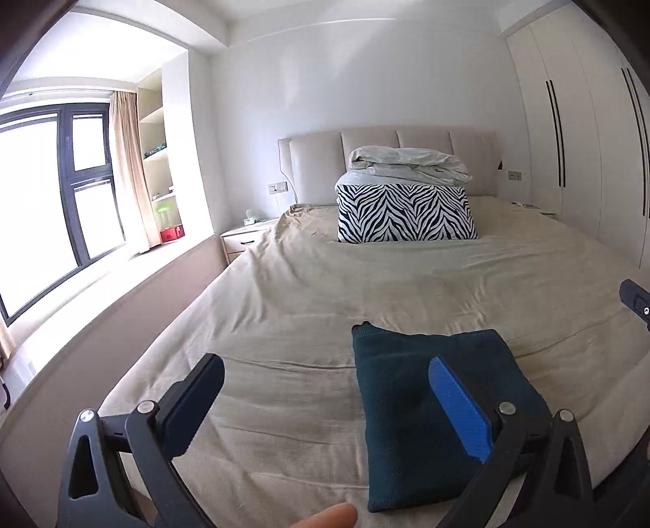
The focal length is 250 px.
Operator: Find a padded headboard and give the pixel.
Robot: (313, 163)
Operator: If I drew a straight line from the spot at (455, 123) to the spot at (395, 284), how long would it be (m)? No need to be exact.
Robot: 2.04m.
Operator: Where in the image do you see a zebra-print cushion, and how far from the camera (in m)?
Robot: (404, 213), 0.99m
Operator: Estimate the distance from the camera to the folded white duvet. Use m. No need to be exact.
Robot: 1.08m.
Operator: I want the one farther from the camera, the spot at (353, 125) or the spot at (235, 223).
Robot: The spot at (235, 223).
